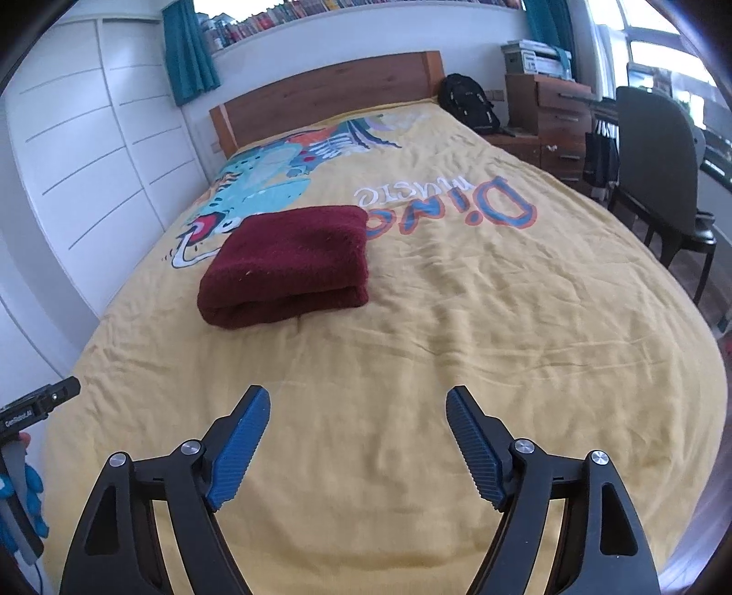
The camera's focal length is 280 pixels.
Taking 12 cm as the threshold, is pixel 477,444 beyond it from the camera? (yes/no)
no
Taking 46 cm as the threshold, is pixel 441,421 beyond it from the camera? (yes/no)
no
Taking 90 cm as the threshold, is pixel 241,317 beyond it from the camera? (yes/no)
no
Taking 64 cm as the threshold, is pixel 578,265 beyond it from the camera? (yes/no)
no
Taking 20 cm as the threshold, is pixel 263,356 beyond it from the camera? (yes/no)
yes
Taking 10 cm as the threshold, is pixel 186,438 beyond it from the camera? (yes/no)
yes
